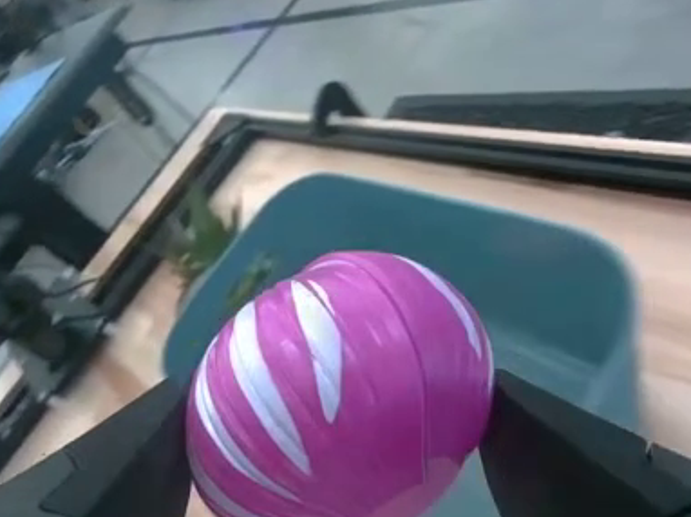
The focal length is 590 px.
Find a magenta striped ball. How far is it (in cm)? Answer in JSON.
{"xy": [342, 380], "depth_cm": 7.9}
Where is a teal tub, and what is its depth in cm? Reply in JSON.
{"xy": [539, 273], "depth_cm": 32.3}
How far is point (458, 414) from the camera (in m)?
0.085
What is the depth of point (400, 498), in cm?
8.7
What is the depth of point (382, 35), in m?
2.439
